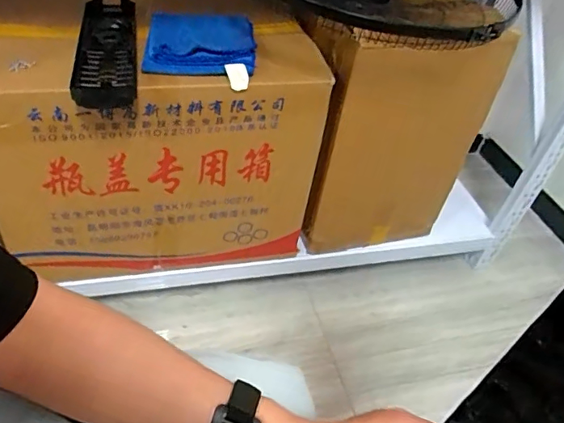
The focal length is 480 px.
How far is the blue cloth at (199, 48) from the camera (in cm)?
82.2
